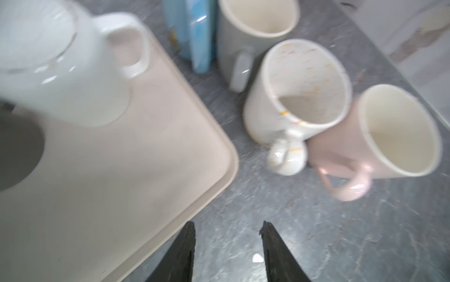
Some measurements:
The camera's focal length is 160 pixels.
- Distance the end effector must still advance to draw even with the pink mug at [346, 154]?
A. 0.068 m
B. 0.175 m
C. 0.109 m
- A.
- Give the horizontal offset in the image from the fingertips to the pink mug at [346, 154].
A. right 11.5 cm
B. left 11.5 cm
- A.
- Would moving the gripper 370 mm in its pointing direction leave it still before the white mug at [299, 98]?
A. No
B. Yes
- A.
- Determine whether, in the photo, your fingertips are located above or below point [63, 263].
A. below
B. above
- B.
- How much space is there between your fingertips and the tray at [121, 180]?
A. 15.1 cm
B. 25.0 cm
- A.
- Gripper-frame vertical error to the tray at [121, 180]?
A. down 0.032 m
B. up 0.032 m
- A.
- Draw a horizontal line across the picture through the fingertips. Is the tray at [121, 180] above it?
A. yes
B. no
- A.
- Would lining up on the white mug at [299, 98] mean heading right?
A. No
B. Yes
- B.
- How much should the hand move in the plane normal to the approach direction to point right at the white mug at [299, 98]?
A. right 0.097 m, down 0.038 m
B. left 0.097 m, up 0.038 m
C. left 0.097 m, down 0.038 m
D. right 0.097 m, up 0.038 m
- D.
